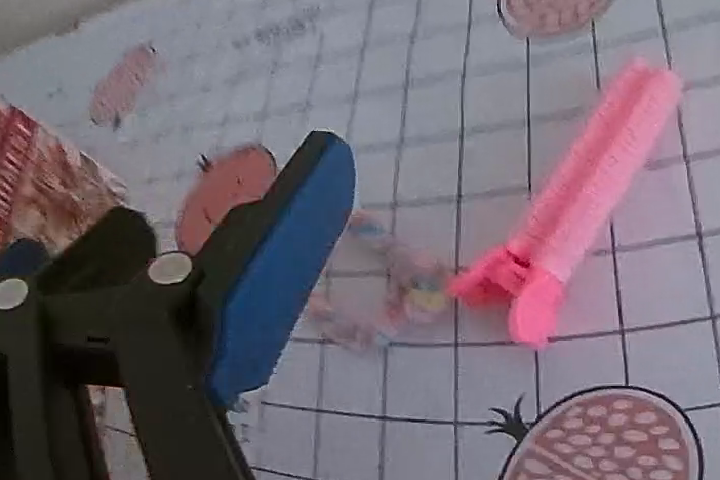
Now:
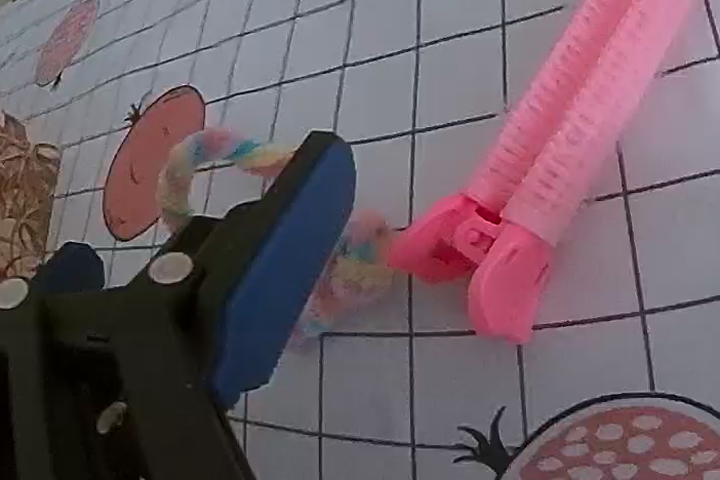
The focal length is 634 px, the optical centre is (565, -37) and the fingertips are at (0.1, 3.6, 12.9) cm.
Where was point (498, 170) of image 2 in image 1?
[529, 232]
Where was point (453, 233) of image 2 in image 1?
[497, 274]
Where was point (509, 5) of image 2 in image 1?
[533, 107]
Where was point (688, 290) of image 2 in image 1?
[654, 318]
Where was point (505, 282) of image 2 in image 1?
[532, 308]
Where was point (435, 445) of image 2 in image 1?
[472, 422]
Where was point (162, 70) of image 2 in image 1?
[230, 127]
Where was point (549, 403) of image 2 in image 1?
[556, 392]
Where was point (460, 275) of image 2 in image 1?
[495, 302]
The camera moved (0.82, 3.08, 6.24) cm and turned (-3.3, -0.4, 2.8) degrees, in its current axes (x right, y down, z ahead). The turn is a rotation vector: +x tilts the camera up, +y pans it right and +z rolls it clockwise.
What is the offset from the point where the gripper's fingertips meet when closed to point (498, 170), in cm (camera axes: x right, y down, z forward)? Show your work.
In image 1: (529, 232)
Lens distortion: large, but it mostly cancels out here
With the camera's turn undone = (529, 232) rotated by (3.3, 0.4, -2.8) degrees = (546, 191)
Shift in x = 546 - 498 = 48 px
Pixels from centre = 546 - 565 = -19 px
Depth = (focal length * move right - pixels from centre * move ahead) / shift = (634 * 0.82 - (-19) * 6.24) / 48 = (519.88 - (-118.56)) / 48 = 638.44 / 48 = 13.3 cm
Right of the camera ≈ -1.5 cm
Down from the camera ≈ 4.5 cm
Offset = (right, down, depth) - fingertips = (-1.5, 4.5, 13.3) - (0.1, 3.6, 12.9) = (-1.6, 0.9, 0.4) cm
Between the fingers? yes
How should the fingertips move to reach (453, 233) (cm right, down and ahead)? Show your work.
In image 1: (497, 274)
Lens distortion: large, but it mostly cancels out here
With the camera's turn undone = (497, 274) rotated by (3.3, 0.4, -2.8) degrees = (517, 232)
Shift in x = 517 - 453 = 64 px
Pixels from centre = 517 - 565 = -48 px
Depth = (focal length * move right - pixels from centre * move ahead) / shift = (634 * 0.82 - (-48) * 6.24) / 64 = (519.88 - (-299.52)) / 64 = 819.4 / 64 = 12.8 cm
Right of the camera ≈ -2.4 cm
Down from the camera ≈ 5.9 cm
Offset = (right, down, depth) - fingertips = (-2.4, 5.9, 12.8) - (0.1, 3.6, 12.9) = (-2.5, 2.3, -0.1) cm
Between the fingers? no
